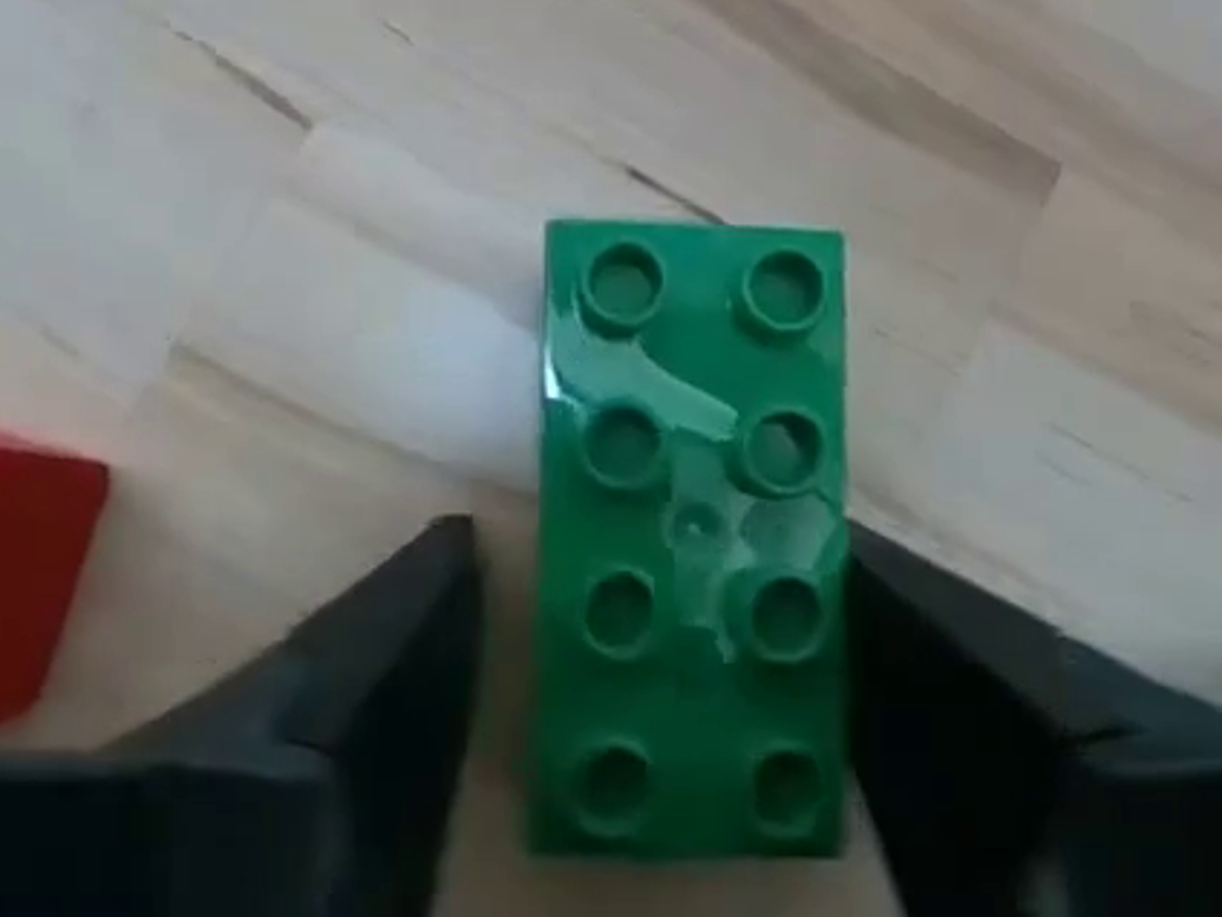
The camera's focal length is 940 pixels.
The span of the green block near column 690, row 690 from edge to edge is 30mm.
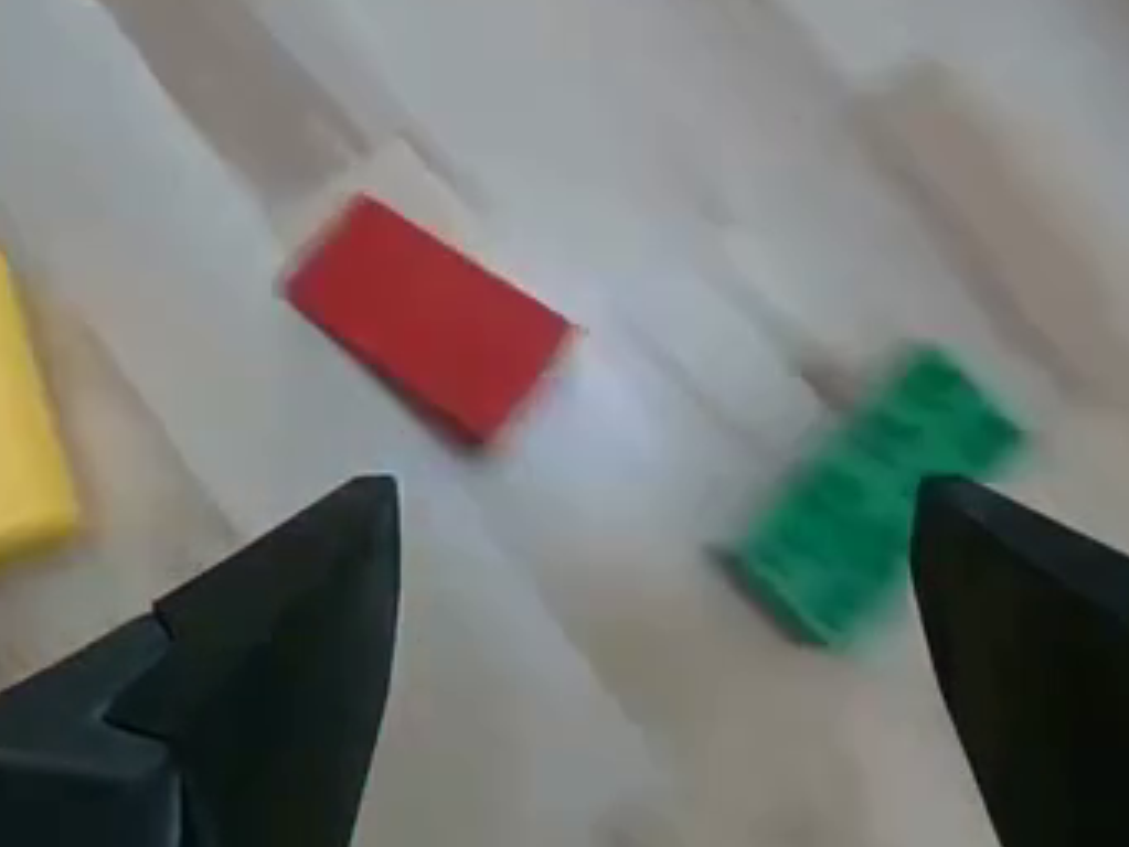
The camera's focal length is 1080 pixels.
The span of the red block near column 428, row 319 from edge to edge is 30mm.
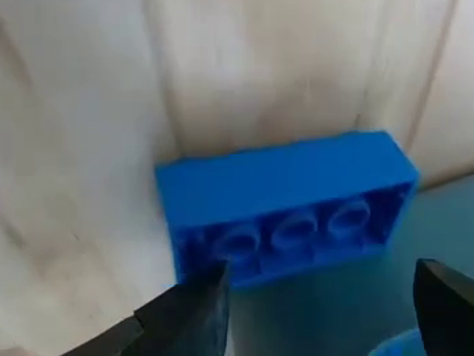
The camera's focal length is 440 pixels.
The span of the blue studded plastic brick from edge to edge is 35mm.
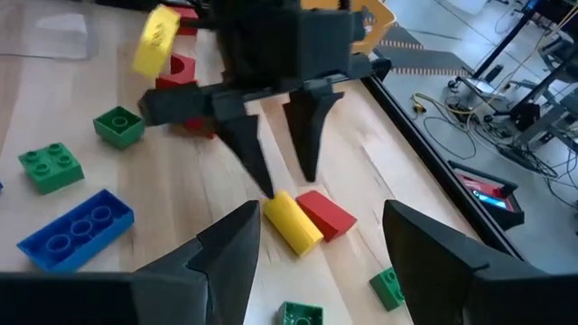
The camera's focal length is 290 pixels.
The span of the blue block near column 65, row 244 from edge to edge is 37mm.
